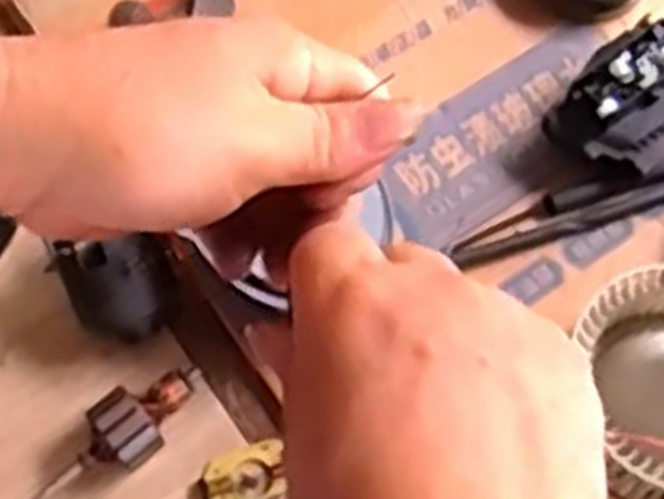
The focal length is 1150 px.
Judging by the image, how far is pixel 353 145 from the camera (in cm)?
33.1

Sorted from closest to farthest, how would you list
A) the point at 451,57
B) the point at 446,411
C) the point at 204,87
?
the point at 446,411
the point at 204,87
the point at 451,57

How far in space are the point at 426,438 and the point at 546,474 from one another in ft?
0.10

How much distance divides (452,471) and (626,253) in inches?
22.81

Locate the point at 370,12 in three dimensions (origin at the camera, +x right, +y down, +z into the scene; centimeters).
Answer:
(3.0, -18.4, 88.5)

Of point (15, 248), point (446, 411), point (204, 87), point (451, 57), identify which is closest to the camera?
point (446, 411)

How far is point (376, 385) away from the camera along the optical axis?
268mm

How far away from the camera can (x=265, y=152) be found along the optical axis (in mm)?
306

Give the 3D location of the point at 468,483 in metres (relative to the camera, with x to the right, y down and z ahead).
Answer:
(0.031, 0.053, 0.265)

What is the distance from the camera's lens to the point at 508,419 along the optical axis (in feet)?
0.90

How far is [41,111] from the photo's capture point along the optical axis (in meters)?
0.29

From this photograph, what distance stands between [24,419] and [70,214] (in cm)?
49.9

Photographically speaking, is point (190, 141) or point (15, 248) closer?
point (190, 141)

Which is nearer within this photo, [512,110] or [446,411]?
[446,411]

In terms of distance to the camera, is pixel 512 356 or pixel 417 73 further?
pixel 417 73

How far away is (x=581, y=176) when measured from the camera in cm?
82.1

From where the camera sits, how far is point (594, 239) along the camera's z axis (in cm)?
82.5

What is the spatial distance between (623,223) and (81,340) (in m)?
0.39

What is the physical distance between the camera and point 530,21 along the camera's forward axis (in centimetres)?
89.6

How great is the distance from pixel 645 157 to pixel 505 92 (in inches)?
4.89

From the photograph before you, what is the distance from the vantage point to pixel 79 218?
31.1cm

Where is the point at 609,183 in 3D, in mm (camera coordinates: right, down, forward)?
(195, -47, 816)

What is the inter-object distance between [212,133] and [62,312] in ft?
1.73
